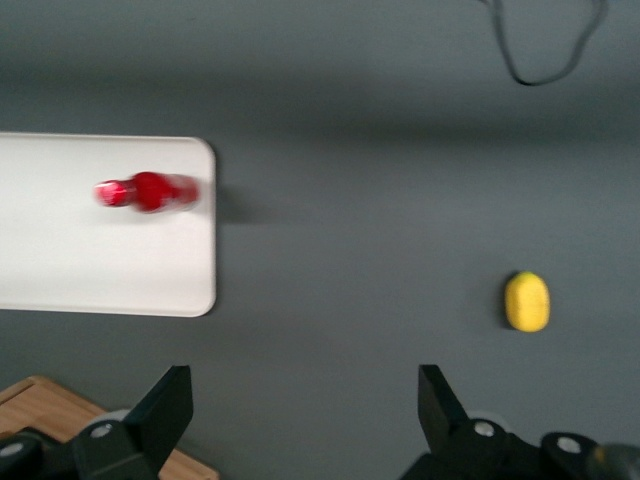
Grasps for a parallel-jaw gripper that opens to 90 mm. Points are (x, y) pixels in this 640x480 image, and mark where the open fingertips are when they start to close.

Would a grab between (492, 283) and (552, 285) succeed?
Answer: Yes

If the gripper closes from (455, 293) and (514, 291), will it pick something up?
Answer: No

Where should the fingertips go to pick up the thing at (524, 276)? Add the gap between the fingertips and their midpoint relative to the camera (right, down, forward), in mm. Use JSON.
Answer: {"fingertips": [[493, 303], [550, 291]], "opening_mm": 84, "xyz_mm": [284, 82, 551]}

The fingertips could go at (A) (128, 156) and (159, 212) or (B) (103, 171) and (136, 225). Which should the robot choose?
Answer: B

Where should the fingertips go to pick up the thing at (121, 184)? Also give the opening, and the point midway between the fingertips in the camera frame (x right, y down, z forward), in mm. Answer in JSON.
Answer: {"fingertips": [[109, 212], [149, 170]], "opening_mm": 68, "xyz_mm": [-220, -55, 432]}

